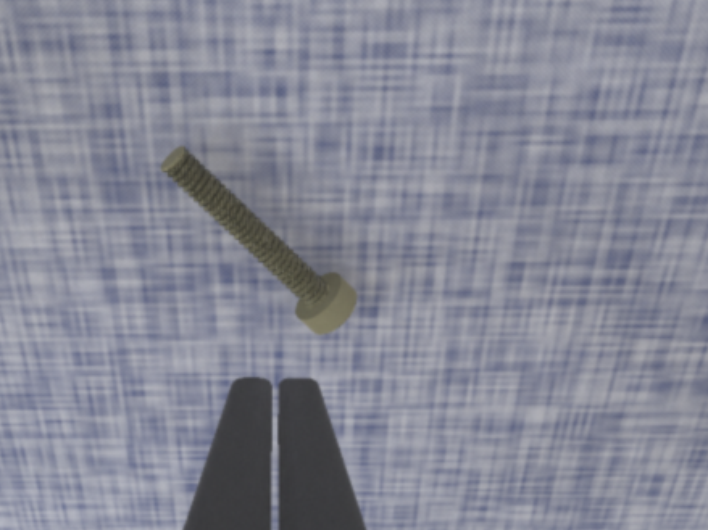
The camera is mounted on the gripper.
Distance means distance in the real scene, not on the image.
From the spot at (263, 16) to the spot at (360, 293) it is 5.9 cm.
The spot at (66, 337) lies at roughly 17.4 cm from the camera.
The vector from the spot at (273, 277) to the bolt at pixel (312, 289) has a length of 1.1 cm.
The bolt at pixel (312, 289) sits 16.1 cm from the camera.
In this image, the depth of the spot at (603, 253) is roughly 17.1 cm.
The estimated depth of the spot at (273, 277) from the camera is 16.9 cm.
